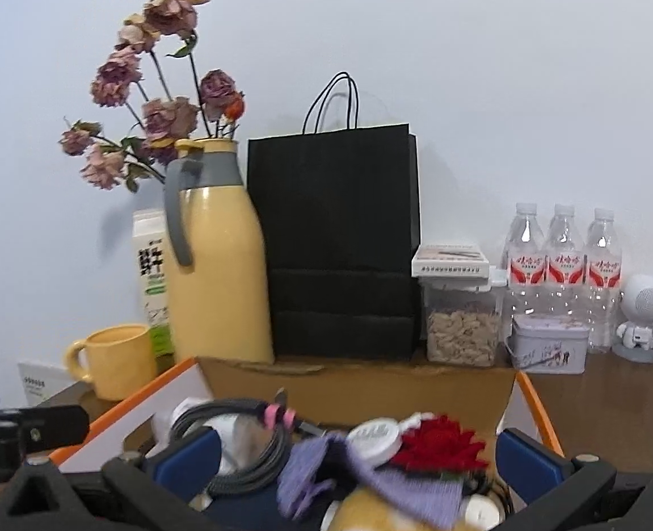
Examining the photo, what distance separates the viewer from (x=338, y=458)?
0.680 feet

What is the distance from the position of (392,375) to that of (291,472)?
16.2 cm

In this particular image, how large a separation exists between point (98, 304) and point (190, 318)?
554 millimetres

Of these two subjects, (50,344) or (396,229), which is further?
(50,344)

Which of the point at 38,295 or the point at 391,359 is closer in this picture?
the point at 391,359

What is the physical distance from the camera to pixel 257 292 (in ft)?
1.763

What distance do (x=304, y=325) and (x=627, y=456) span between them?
1.506 ft

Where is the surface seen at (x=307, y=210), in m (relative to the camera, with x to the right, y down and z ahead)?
(-0.027, -0.079, 0.605)

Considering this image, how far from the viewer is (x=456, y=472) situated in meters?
0.216

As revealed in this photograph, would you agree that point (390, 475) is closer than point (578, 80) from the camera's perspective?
Yes

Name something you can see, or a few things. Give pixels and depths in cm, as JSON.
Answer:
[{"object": "tin", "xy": [550, 350], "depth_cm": 49.0}, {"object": "purple cloth", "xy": [416, 489], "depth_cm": 20.2}, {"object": "seed jar", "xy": [464, 319], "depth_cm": 52.9}, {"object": "yellow soft toy", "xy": [388, 521], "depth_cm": 18.5}, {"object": "white round disc", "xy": [374, 438], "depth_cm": 23.5}]

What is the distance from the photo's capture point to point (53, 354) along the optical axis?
1.004m

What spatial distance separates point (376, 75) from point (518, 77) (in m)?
0.228

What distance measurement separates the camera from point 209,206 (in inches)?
19.70

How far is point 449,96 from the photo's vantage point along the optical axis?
2.026 feet

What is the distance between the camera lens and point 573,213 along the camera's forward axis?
0.553 metres

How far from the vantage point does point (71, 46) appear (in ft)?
2.775

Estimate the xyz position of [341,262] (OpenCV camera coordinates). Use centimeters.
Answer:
(2.1, -0.5, 59.1)
